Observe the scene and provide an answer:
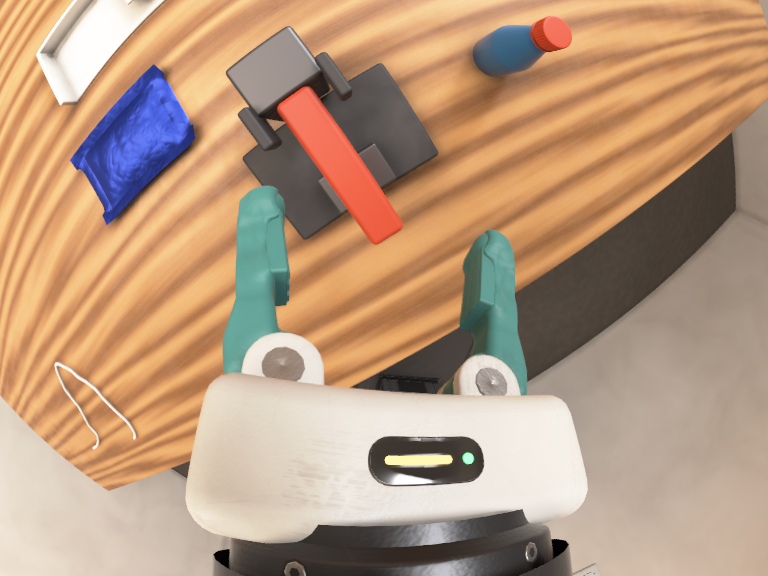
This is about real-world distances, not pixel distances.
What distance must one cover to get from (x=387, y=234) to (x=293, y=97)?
0.418ft

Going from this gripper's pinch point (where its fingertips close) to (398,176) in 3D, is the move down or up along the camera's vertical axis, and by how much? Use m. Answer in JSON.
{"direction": "up", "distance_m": 0.097}

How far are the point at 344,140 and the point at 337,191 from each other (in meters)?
0.039

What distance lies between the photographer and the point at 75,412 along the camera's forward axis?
47.0 cm

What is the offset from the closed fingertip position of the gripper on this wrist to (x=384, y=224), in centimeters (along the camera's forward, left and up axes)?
(12.3, -0.2, 2.6)

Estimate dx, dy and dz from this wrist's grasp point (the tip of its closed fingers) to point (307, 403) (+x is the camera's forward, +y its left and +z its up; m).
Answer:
(-0.075, 0.011, -0.041)

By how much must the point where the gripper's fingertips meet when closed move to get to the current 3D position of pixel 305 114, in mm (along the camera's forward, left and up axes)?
(77, 54, 100)

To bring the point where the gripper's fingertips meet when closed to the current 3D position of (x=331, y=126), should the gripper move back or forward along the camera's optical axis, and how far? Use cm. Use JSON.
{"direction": "forward", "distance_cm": 8.4}

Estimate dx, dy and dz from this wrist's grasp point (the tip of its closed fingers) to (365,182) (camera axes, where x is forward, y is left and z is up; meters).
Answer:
(0.106, 0.013, 0.055)

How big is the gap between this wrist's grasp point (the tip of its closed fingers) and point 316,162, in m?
0.127

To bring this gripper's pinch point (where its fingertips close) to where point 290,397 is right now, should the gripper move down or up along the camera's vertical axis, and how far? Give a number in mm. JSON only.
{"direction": "down", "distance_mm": 40}

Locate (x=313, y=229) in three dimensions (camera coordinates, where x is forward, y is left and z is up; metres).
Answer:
(0.344, 0.078, 0.065)

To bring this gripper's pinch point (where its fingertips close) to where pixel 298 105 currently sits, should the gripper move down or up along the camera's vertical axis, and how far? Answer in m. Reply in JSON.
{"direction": "up", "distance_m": 0.106}

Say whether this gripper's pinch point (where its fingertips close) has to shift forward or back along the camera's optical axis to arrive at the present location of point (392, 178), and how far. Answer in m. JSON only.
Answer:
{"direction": "forward", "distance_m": 0.189}

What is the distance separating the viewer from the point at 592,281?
1.372m

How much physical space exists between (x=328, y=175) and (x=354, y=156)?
24 millimetres

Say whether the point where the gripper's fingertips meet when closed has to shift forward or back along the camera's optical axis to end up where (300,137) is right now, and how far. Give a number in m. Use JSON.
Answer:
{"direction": "forward", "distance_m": 0.085}

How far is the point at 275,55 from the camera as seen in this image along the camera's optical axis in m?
0.175

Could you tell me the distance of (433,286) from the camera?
412 mm

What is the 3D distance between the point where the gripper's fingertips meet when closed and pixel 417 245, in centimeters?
26.7
